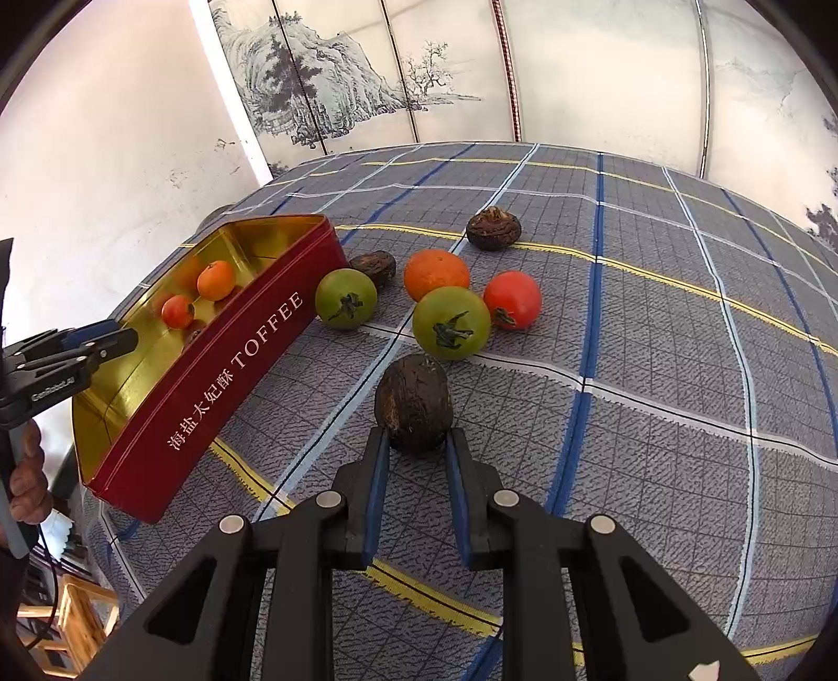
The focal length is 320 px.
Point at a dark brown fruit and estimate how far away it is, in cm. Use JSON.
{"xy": [414, 410], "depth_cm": 11.1}
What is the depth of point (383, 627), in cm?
8.6
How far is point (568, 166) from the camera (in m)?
0.328
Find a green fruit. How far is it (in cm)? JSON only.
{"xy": [344, 299], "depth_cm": 17.2}
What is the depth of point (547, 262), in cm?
20.0
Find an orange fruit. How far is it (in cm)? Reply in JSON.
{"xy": [432, 268], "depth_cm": 17.3}
